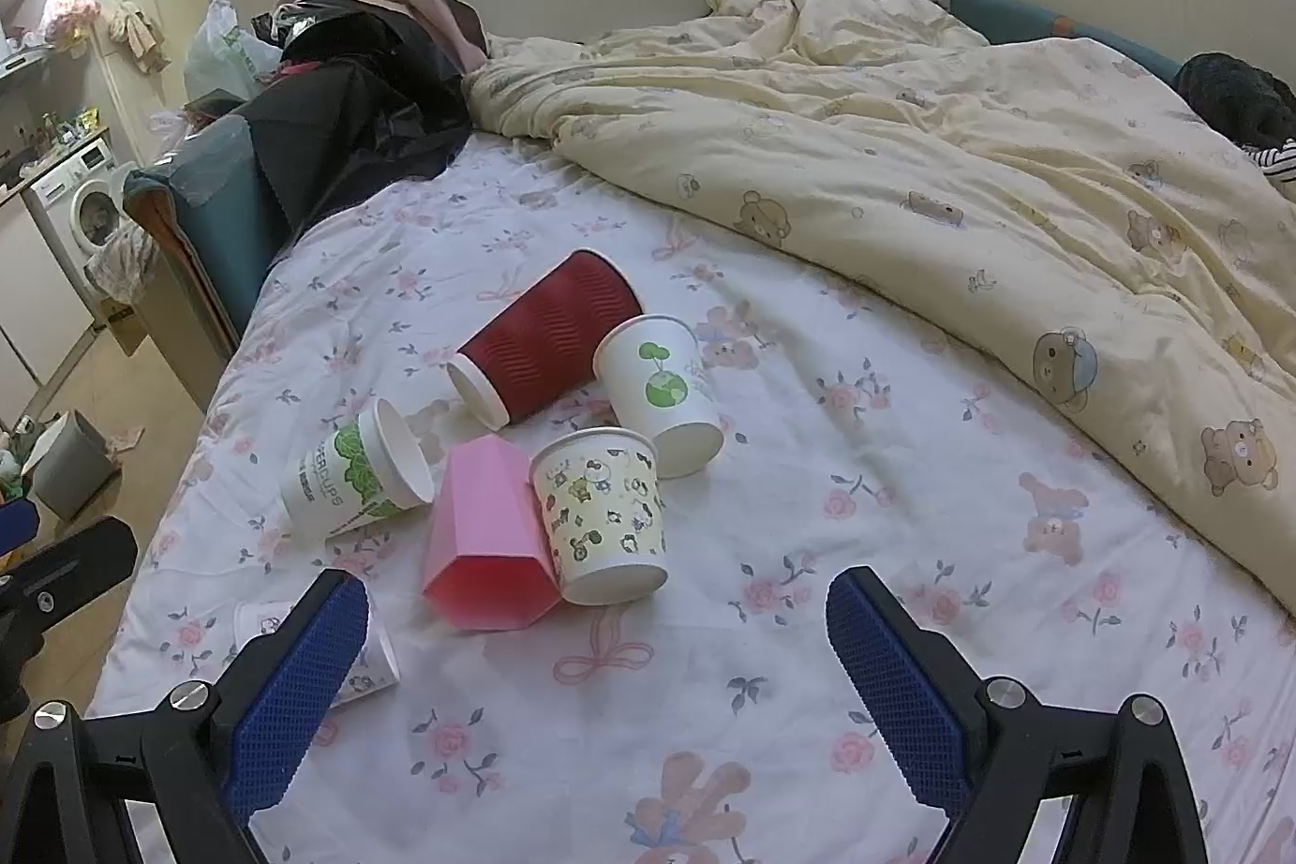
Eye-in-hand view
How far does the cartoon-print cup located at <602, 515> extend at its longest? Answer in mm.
89 mm
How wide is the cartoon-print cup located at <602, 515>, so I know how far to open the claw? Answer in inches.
2.3 in
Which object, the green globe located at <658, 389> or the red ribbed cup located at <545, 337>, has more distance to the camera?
The red ribbed cup
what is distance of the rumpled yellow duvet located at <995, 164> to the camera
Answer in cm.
46.1 cm
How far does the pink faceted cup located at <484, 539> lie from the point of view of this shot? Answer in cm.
26.2 cm
